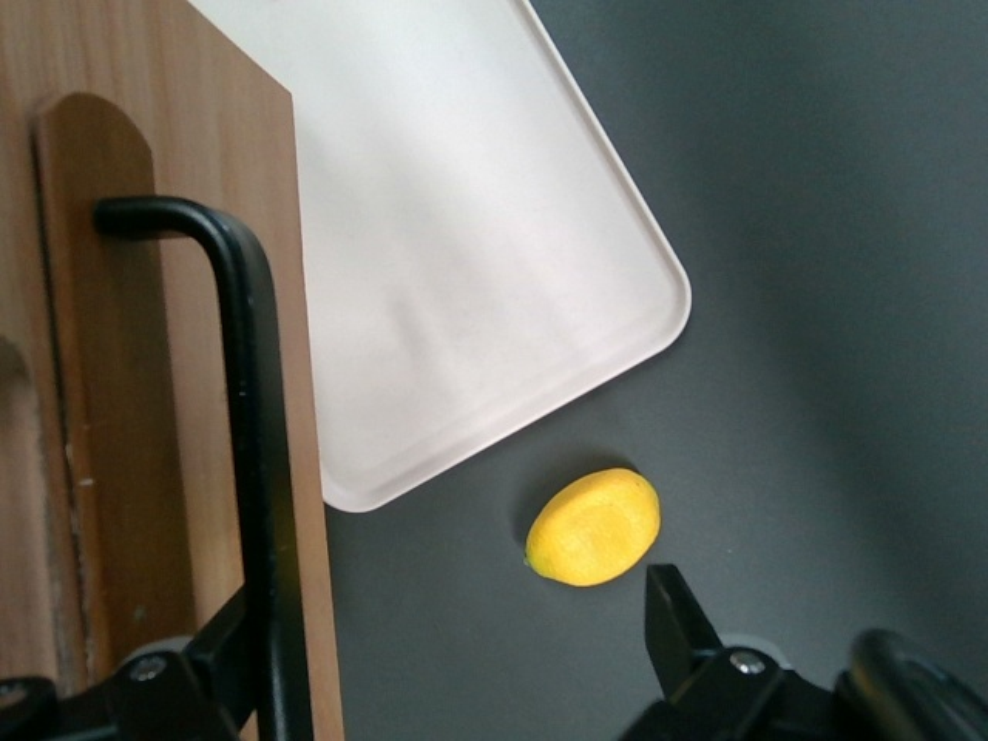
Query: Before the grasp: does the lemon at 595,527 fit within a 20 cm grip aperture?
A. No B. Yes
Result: B. Yes
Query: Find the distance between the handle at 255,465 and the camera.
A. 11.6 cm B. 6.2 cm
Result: A. 11.6 cm
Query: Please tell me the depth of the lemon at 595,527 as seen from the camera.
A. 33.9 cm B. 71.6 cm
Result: A. 33.9 cm
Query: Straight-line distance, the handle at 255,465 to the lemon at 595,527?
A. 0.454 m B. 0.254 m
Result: B. 0.254 m
